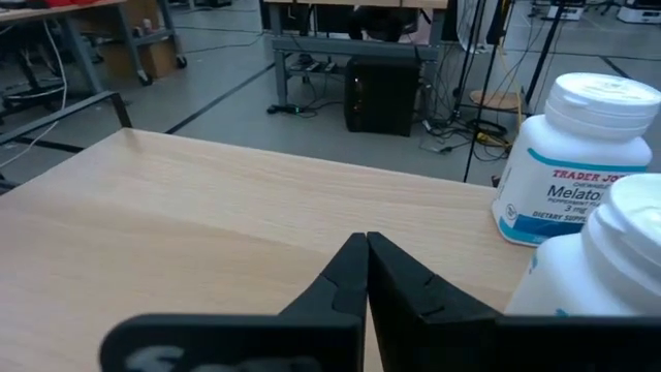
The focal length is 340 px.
When you look at this picture and think about how far things are from the camera, which would you say is nearer, the surface at 208,202 or the surface at 77,167?
A: the surface at 208,202
B: the surface at 77,167

A

How do the surface at 342,189 and the surface at 131,44 compare, which is closer to the camera?
A: the surface at 342,189
B: the surface at 131,44

A

From where this photo was taken, how far away is the surface at 243,265?
A: 79.0 cm
B: 36.5 cm
C: 170.8 cm
D: 16.9 cm

D

